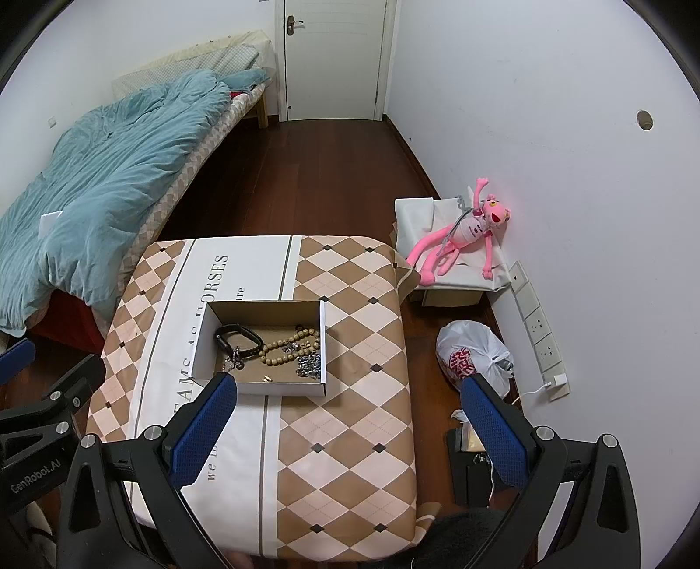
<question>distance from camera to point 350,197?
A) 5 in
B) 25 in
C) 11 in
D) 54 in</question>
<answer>D</answer>
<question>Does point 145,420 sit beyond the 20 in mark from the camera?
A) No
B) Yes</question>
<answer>A</answer>
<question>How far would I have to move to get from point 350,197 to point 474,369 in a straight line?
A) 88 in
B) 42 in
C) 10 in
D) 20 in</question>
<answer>B</answer>
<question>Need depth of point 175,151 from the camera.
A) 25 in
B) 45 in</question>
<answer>A</answer>
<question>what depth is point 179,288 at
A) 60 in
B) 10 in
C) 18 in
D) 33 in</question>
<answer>C</answer>
